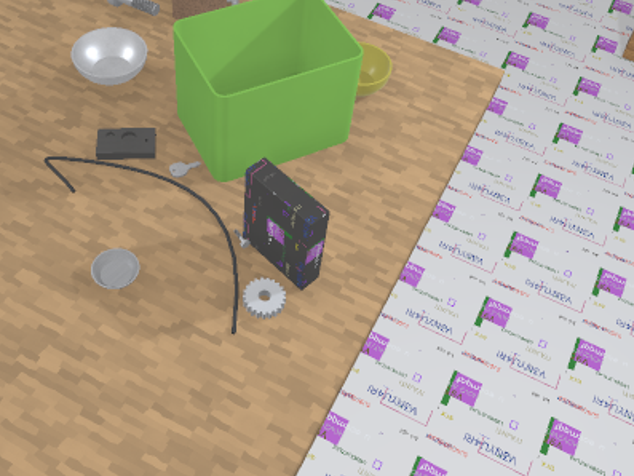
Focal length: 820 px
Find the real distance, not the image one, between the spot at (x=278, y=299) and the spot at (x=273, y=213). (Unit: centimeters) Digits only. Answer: 10.5
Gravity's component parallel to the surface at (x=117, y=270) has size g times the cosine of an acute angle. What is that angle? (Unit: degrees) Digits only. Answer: 90
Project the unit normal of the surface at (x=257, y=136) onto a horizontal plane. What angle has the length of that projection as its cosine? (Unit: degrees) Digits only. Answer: 0
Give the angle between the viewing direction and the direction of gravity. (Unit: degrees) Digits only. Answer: 36
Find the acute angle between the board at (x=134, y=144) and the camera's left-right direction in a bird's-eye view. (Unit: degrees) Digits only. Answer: 6
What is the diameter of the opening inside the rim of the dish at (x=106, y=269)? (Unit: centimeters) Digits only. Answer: 5.3
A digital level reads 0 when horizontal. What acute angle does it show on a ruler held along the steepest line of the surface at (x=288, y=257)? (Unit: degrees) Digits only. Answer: 90
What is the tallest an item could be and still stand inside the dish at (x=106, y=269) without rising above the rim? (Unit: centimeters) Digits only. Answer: 1.2
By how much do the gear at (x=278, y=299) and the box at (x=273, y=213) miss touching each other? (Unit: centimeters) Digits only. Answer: 1.7
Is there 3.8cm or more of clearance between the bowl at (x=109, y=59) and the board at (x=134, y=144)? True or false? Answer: true
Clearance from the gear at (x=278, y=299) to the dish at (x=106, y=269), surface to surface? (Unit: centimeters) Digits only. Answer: 12.5
